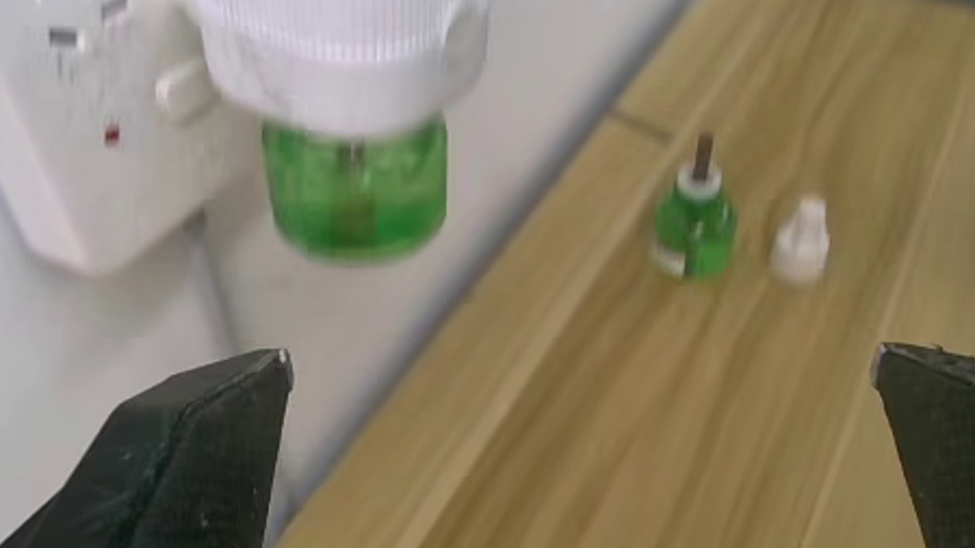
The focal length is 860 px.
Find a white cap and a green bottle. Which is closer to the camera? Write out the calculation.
White cap: pixel (802, 239), depth ≈ 43.6 cm
Green bottle: pixel (349, 200), depth ≈ 19.0 cm
Compare the depths: 19.0 < 43.6
Closer to the camera: green bottle
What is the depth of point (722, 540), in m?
0.355
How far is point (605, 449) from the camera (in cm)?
38.9
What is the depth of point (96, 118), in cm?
18.3
